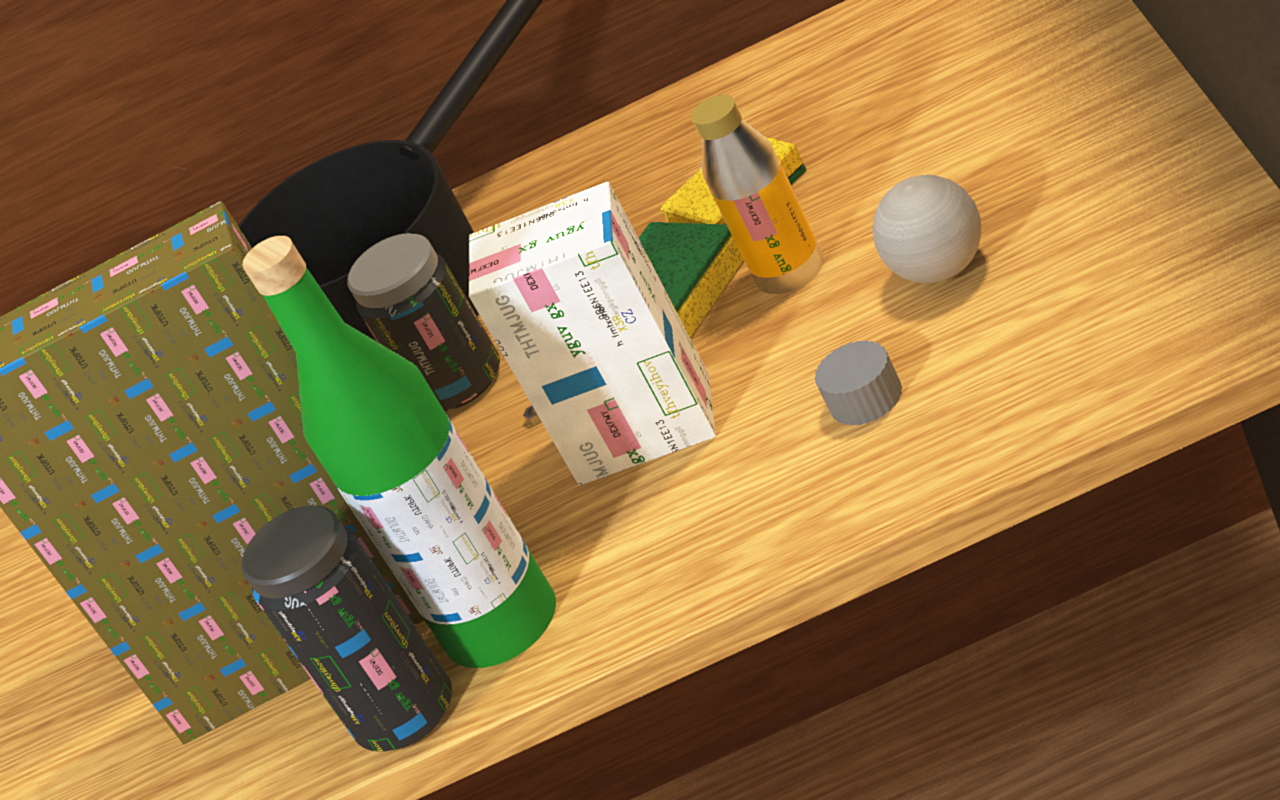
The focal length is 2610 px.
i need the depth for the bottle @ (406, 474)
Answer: 1.48 meters
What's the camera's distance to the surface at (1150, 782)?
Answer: 2.30 meters
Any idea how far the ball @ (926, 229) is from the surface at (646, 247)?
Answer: 0.23 meters
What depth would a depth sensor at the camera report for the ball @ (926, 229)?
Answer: 1.63 meters
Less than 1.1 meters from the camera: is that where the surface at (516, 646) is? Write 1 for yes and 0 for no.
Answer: 0
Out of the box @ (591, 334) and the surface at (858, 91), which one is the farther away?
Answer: the surface at (858, 91)
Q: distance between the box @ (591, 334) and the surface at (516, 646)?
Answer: 0.19 meters
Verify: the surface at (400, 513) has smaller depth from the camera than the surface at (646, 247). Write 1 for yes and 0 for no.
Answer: 1
